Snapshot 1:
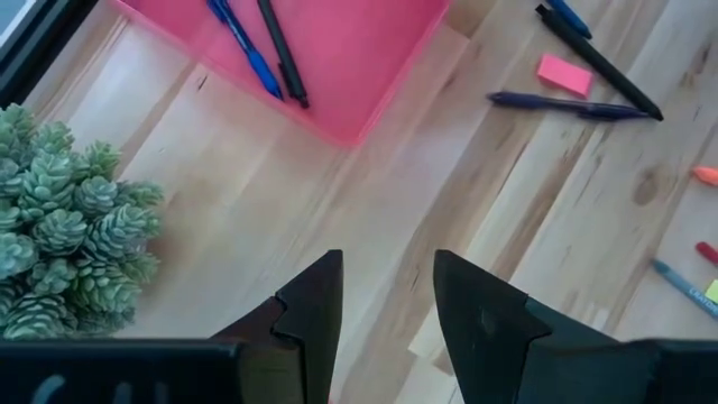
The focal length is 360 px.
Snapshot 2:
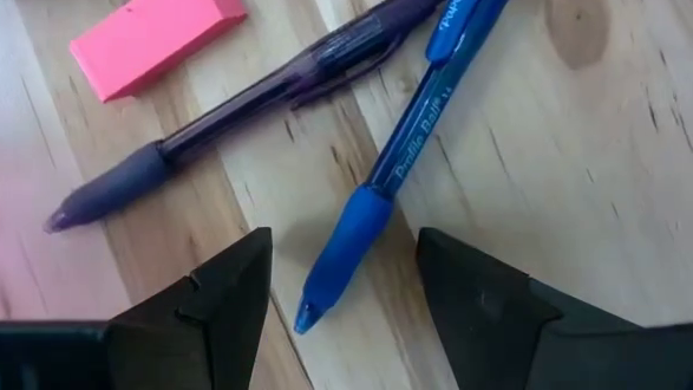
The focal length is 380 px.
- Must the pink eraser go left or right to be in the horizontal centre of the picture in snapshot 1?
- Left
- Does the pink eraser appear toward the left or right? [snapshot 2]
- Left
